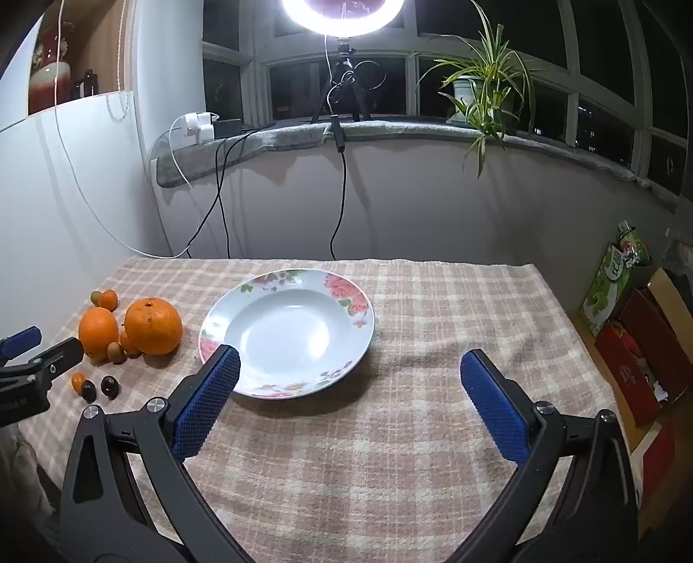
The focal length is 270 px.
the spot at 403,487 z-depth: 14.0 centimeters.
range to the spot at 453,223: 50.0 centimeters.
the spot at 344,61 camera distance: 43.1 centimeters.
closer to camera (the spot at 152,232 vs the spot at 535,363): The spot at 535,363.
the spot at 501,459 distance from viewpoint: 14.2 centimeters.
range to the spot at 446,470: 14.5 centimeters.
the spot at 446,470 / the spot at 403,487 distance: 3.4 centimeters.
